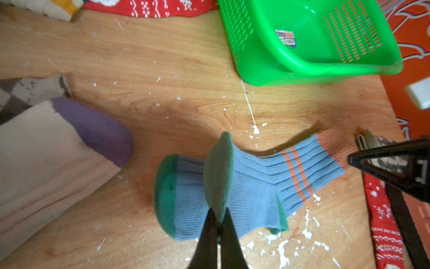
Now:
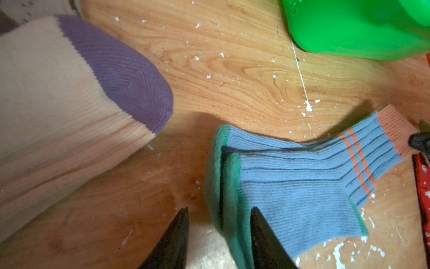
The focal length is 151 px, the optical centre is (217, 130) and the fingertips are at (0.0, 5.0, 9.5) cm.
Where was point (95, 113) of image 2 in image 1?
[77, 157]
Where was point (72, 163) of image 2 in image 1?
[61, 194]
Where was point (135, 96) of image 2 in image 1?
[105, 142]
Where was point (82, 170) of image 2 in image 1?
[68, 198]
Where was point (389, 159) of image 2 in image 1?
[329, 172]
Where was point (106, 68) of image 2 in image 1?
[84, 127]
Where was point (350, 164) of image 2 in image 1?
[288, 174]
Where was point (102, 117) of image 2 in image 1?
[83, 159]
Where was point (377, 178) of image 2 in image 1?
[315, 188]
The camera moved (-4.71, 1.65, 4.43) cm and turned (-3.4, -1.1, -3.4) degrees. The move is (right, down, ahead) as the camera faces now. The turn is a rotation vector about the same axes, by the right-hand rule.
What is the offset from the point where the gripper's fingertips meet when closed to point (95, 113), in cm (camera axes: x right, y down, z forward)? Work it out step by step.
Match in image 1: (77, 157)
Lens distortion: small, but non-square pixels can throw off triangulation
Depth by eye ≈ 9.0 cm
Right of the camera = (x - centre x) · depth / focal length = (95 - 217) · 9.0 / 151 = -7.3 cm
Down from the camera = (y - centre y) · depth / focal length = (113 - 130) · 9.0 / 151 = -1.0 cm
Offset = (right, down, depth) - fingertips = (-7.3, -1.0, 9.0) - (0.0, 5.0, 9.5) = (-7.3, -6.0, -0.5) cm
Between the fingers? no
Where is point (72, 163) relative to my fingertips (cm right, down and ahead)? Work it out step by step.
Match in image 1: (61, 194)
Lens distortion: small, but non-square pixels can throw off triangulation
Depth by eye ≈ 8.3 cm
Right of the camera = (x - centre x) · depth / focal length = (72 - 217) · 8.3 / 151 = -8.0 cm
Down from the camera = (y - centre y) · depth / focal length = (163 - 130) · 8.3 / 151 = 1.8 cm
Offset = (right, down, depth) - fingertips = (-8.0, 1.8, 8.3) - (0.0, 5.0, 9.5) = (-8.0, -3.2, -1.2) cm
Between the fingers? no
